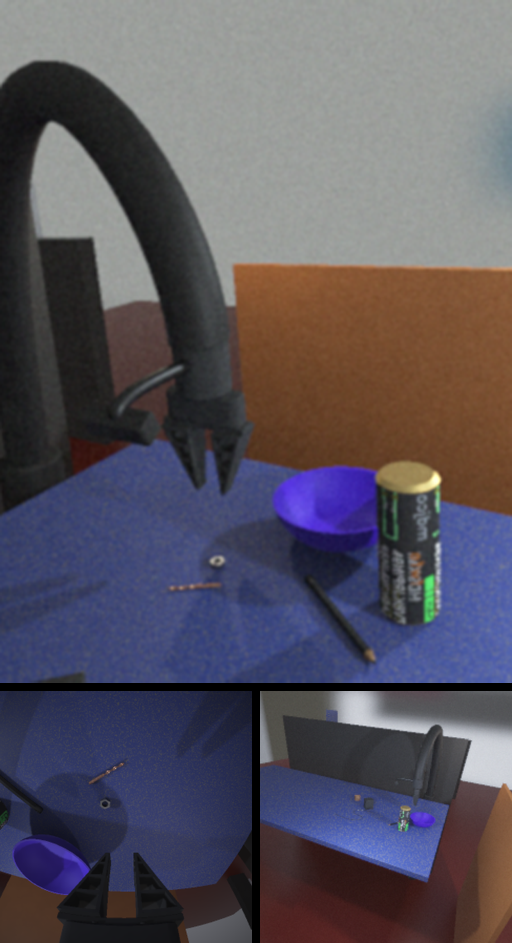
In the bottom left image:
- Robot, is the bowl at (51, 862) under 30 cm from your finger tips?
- Yes
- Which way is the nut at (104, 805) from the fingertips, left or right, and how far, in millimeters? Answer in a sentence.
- The left-right offset of the nut at (104, 805) with respect to the end effector is 24 mm to the left.
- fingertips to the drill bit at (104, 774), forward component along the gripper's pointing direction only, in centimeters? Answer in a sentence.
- In the pointing direction, the distance still to close between the jaws and the drill bit at (104, 774) is 5.8 cm.
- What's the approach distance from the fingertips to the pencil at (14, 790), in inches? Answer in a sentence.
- Ignoring sideways offset, the pencil at (14, 790) is ahead of the fingertips along the tool axis by 1.9 in.
